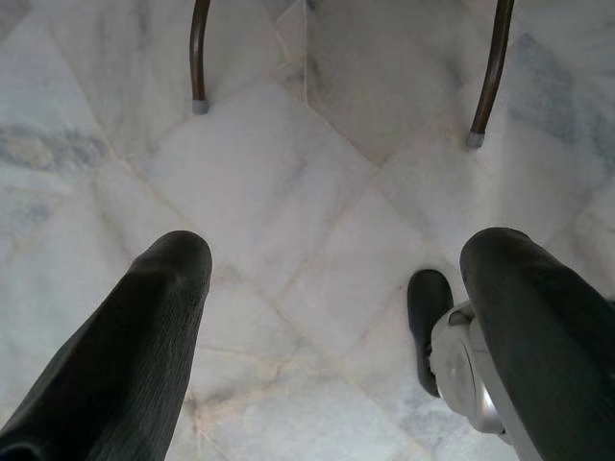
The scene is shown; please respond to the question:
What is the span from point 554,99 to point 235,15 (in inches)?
22.04

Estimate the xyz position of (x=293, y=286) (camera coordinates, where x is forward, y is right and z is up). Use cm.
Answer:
(63.7, -2.9, -9.6)

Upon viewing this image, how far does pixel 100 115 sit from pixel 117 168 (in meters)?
0.107

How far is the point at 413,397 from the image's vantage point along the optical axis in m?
0.604

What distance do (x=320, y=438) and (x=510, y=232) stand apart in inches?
24.31

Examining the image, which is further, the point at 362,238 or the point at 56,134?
the point at 56,134

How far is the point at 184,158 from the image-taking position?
0.675 metres

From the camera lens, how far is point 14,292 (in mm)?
695

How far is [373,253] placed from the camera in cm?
62.9

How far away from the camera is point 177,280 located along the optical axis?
7.9 centimetres

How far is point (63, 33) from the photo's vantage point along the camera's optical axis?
0.731 m

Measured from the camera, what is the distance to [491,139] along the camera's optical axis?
631 millimetres

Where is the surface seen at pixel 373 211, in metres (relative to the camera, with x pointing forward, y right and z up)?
(0.635, 0.100, 0.026)

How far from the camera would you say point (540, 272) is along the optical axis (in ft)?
0.251

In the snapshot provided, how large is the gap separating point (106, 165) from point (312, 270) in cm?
41.3

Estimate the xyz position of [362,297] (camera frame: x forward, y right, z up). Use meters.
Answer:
(0.624, 0.082, -0.111)

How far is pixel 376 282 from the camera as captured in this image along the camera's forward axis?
62.4cm

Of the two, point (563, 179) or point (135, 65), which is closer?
point (563, 179)

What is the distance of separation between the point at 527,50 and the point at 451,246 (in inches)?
13.80

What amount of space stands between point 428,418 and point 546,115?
51.7 centimetres

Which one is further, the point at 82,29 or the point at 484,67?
the point at 82,29
